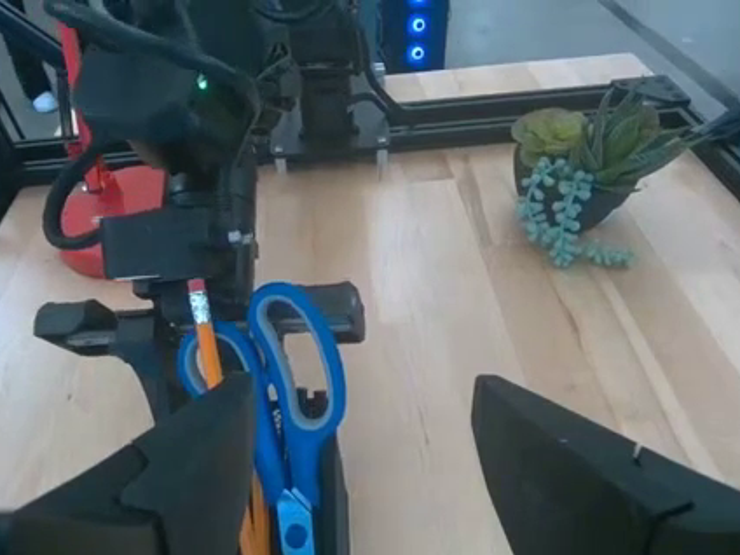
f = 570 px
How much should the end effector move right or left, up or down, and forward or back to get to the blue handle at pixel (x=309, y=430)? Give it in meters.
Left by 0.015 metres; down by 0.080 metres; forward by 0.119 metres
